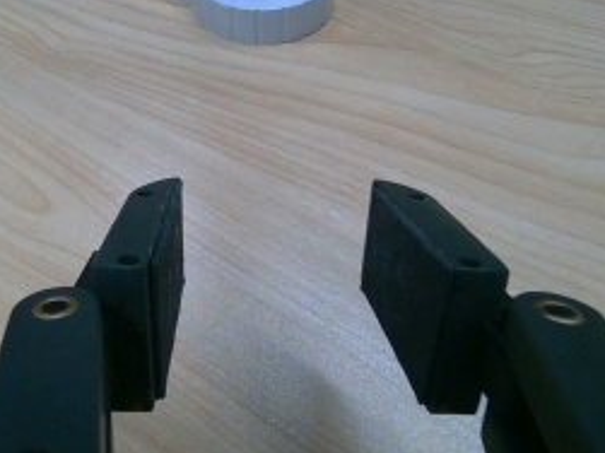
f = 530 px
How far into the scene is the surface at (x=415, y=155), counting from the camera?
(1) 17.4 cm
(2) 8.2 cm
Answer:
1
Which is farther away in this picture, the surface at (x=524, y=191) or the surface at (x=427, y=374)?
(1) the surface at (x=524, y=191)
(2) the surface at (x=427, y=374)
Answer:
1
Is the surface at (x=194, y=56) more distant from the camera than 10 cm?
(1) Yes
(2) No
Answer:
1
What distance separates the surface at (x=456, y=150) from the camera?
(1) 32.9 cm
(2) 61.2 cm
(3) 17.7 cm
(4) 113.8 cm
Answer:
3
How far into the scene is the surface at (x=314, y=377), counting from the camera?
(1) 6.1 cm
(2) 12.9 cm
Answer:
2
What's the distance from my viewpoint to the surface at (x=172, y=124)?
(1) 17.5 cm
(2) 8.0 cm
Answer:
1
